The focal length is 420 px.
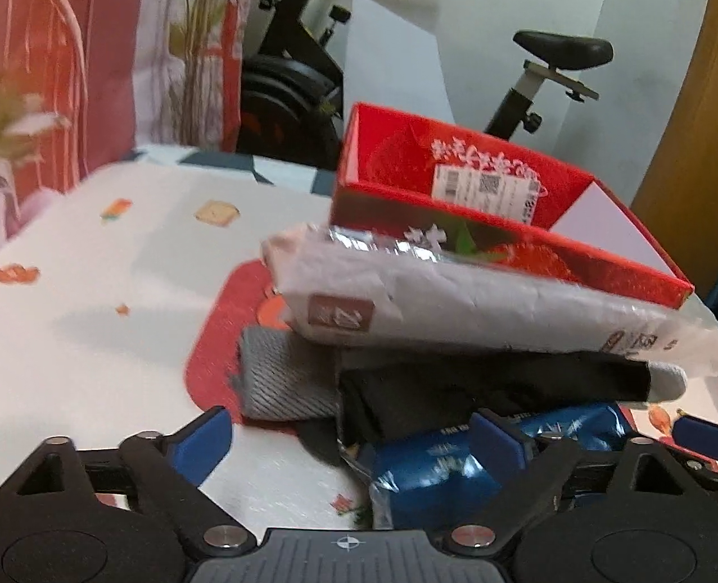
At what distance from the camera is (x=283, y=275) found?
7.56 inches

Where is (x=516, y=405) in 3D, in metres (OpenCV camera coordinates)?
(0.083, 0.059, 0.204)

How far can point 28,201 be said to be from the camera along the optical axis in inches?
13.64

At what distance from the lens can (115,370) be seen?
0.843ft

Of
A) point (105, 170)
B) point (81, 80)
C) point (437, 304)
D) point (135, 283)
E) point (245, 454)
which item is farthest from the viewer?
point (105, 170)

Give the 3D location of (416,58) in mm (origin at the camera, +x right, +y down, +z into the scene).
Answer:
(156, -625, 993)

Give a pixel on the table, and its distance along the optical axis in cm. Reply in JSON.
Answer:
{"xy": [77, 293], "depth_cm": 30.1}

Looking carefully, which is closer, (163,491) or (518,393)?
(163,491)

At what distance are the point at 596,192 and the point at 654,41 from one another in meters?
0.668

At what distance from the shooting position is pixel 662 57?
0.649 meters

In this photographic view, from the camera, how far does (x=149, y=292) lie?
32.2 cm

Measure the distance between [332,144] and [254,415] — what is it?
874mm

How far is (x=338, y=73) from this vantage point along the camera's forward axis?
92.2cm

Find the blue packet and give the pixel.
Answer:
(431, 473)

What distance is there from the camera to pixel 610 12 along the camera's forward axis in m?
0.869

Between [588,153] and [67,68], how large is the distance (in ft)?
3.846

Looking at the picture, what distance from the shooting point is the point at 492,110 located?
3.833 feet

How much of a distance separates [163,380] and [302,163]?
2.858ft

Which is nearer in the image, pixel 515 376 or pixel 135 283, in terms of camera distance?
pixel 515 376
